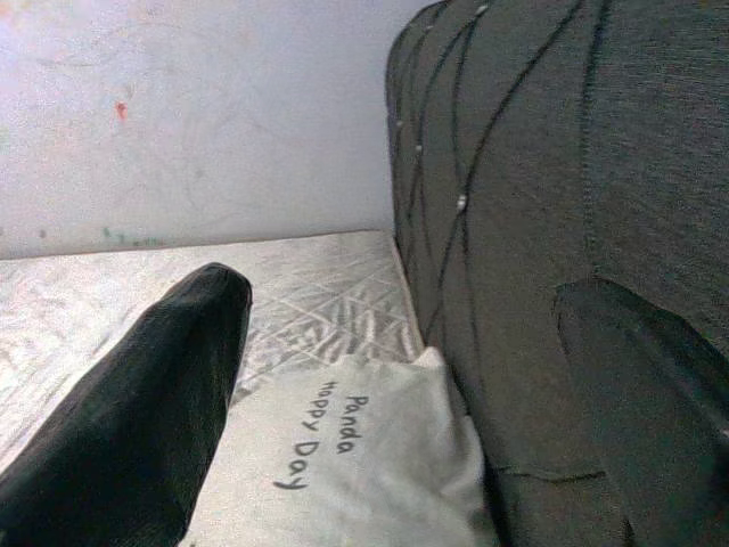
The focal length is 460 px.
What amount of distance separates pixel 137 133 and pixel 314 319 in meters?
0.738

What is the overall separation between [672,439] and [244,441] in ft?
1.489

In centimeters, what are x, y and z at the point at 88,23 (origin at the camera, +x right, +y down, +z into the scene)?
(-66.4, -58.6, 110.8)

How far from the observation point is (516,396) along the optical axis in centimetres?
33.5

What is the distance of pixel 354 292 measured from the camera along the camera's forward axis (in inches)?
39.98

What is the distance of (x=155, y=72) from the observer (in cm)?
115.6

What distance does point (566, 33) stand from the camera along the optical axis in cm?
26.8

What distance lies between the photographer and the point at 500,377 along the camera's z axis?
0.376 meters

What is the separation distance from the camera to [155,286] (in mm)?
1114

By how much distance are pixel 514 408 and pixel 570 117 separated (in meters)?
0.208

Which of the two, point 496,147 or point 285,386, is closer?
point 496,147

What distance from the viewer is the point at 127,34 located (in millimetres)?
1119

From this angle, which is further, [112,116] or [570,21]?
[112,116]

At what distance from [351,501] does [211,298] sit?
34.8 centimetres

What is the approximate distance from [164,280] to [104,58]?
569mm

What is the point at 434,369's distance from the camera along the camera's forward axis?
0.549 meters

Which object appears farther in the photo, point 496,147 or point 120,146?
point 120,146

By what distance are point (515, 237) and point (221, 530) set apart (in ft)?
1.040

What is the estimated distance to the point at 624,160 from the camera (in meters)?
0.199

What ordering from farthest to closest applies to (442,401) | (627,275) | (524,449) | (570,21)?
(442,401), (524,449), (570,21), (627,275)

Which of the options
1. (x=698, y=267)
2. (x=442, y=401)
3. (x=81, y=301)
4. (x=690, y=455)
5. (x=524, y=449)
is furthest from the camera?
(x=81, y=301)

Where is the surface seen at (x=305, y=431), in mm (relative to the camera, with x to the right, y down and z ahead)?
(-59, 160, 455)

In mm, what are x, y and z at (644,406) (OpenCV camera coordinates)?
(43, 22, 72)
